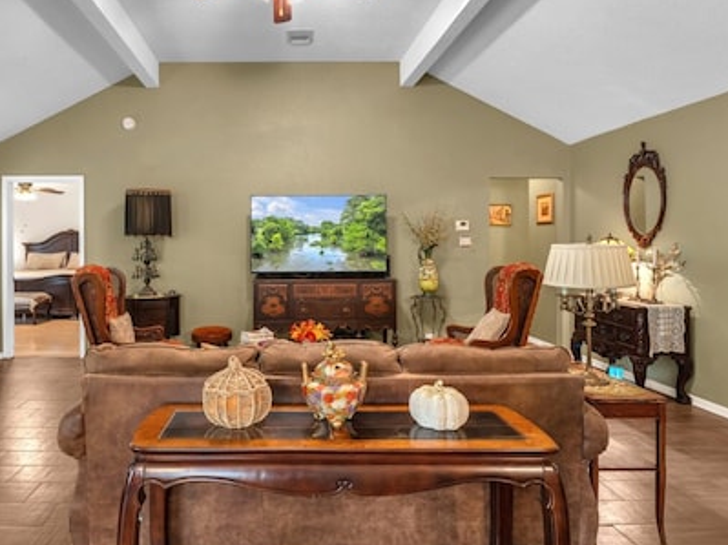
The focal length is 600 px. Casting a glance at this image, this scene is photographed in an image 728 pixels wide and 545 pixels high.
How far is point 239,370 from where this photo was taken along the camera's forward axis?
1.99 meters

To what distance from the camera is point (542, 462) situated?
6.03ft

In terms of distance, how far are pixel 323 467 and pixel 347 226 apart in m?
4.88

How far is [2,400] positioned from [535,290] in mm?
4189

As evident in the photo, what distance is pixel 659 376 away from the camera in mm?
5602

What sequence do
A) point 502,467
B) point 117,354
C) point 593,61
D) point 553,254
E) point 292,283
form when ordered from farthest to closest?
point 292,283, point 593,61, point 553,254, point 117,354, point 502,467

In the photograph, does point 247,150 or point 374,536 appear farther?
point 247,150

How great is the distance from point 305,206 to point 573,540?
4567 mm

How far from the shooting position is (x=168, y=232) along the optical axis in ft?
20.4

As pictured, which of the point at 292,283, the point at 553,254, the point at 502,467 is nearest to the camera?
the point at 502,467

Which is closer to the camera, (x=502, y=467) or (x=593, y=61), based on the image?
(x=502, y=467)

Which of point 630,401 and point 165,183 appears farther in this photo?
point 165,183

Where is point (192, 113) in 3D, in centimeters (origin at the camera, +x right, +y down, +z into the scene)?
(-191, -176, 639)

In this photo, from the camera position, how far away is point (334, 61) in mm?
6534

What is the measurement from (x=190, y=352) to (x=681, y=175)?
15.0 ft

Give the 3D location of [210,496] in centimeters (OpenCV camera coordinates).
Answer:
(-58, 85, 223)

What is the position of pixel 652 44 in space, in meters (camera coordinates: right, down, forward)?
(2.01, -1.62, 4.53)

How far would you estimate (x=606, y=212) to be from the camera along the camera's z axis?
21.2 ft

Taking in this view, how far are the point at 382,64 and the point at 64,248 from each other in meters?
6.64

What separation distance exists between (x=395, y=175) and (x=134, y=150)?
9.59 feet

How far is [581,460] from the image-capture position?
2.48 meters

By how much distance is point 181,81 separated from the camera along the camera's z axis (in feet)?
20.8

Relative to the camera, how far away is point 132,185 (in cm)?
634
